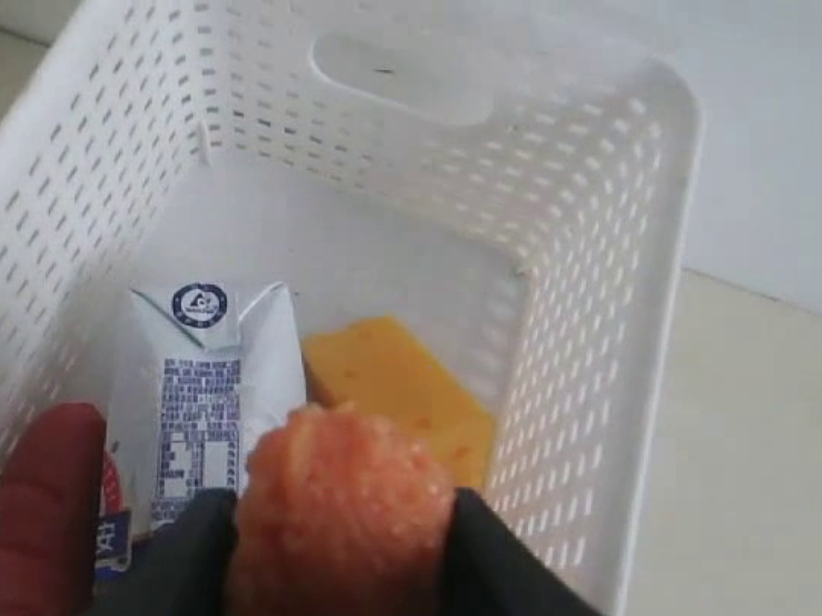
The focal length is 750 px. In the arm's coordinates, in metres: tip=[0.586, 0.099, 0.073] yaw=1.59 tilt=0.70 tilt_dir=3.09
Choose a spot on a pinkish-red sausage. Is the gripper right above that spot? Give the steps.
Pinkish-red sausage: pixel (335, 519)
Spot straight below the gripper: (341, 546)
Error right in the image ~ -0.003 m
Error up in the image ~ 0.002 m
Image right, in the arm's axes = (cos(yaw), sin(yaw)) = (cos(1.59), sin(1.59)) = (-0.019, 1.000)
Image up, in the arm's axes = (-sin(yaw), cos(yaw)) = (-1.000, -0.019)
Move = error right * image right + error up * image up = -0.003 * (-0.019, 1.000) + 0.002 * (-1.000, -0.019) = (-0.002, -0.003) m
Target = tip + move = (0.586, 0.099) + (-0.002, -0.003) = (0.584, 0.096) m
Distance to move = sqrt((-0.002)**2 + (-0.003)**2) = 0.004 m
Lined up (within 0.02 m)? 0.004 < 0.02, so yes
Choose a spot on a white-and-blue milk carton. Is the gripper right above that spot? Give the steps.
White-and-blue milk carton: pixel (200, 396)
Spot straight below the gripper: (341, 546)
Error right in the image ~ -0.029 m
Error up in the image ~ 0.038 m
Image right, in the arm's axes = (cos(yaw), sin(yaw)) = (cos(1.59), sin(1.59)) = (-0.019, 1.000)
Image up, in the arm's axes = (-sin(yaw), cos(yaw)) = (-1.000, -0.019)
Move = error right * image right + error up * image up = -0.029 * (-0.019, 1.000) + 0.038 * (-1.000, -0.019) = (-0.037, -0.030) m
Target = tip + move = (0.586, 0.099) + (-0.037, -0.030) = (0.549, 0.069) m
Distance to move = sqrt((-0.037)**2 + (-0.030)**2) = 0.048 m
Lined up (within 0.02 m)? 0.048 >= 0.02, so no
